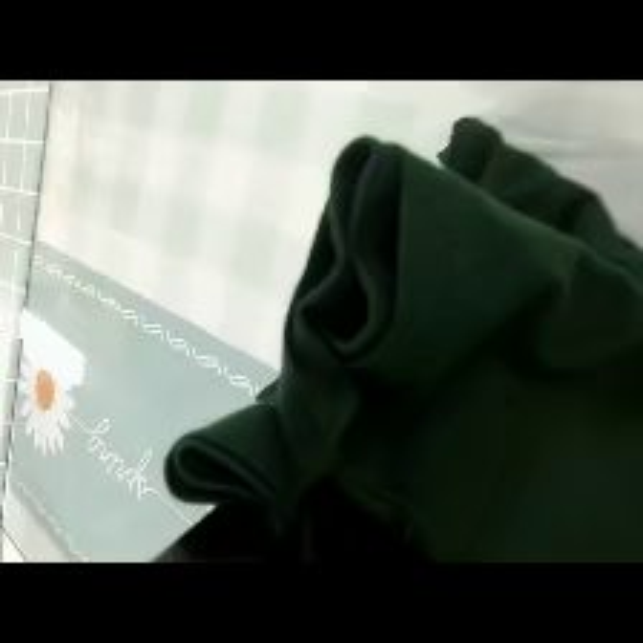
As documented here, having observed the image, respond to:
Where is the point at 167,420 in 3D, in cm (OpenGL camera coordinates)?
(-8.1, -4.6, -48.1)

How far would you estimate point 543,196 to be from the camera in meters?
0.255

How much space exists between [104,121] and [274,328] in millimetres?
262

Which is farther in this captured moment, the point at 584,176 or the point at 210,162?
the point at 210,162

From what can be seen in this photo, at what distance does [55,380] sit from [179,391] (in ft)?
0.686

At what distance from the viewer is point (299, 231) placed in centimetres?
37.4

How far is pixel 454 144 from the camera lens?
286mm

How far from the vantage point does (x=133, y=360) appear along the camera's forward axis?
1.689 feet

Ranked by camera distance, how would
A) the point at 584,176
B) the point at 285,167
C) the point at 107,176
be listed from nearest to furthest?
the point at 584,176, the point at 285,167, the point at 107,176

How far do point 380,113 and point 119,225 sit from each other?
0.863ft

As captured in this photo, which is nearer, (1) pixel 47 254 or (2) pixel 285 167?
(2) pixel 285 167

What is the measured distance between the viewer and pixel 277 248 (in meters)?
0.390

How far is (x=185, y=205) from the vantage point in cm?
45.6

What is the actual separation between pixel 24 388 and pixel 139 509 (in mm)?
242

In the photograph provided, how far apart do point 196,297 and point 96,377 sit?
0.160 metres

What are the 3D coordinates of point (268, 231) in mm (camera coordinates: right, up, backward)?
(-6, 76, -395)

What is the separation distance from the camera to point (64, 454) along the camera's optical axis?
61.5cm

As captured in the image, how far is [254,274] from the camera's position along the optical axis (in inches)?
15.98

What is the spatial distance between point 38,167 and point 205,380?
0.325 meters

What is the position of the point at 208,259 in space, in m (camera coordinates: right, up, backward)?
(-0.048, 0.065, -0.441)

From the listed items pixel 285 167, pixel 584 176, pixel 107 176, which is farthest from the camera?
pixel 107 176

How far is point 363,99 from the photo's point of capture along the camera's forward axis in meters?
0.338
